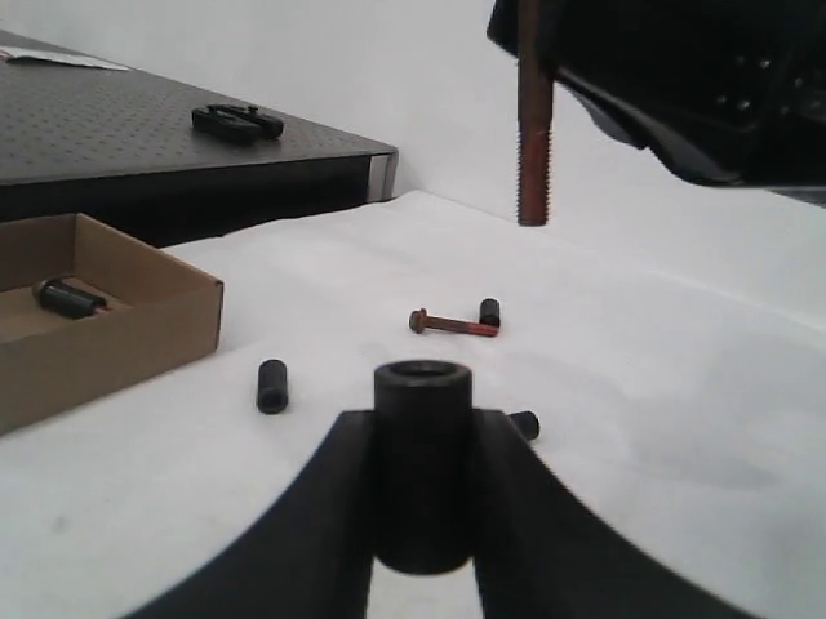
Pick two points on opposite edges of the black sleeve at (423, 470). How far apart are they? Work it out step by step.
Physical span: about 3.6 cm
Opposite edges: (423, 360), (423, 574)
Apparent span = 574 - 360 = 214 px
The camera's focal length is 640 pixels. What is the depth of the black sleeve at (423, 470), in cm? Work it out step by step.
Depth = focal length * physical span / apparent span = 640 * 3.6 / 214 = 10.8 cm
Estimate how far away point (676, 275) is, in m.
0.777
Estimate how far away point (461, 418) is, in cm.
10.8
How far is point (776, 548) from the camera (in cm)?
34.0
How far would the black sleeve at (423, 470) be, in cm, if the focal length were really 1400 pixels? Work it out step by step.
Depth = focal length * physical span / apparent span = 1400 * 3.6 / 214 = 23.6 cm
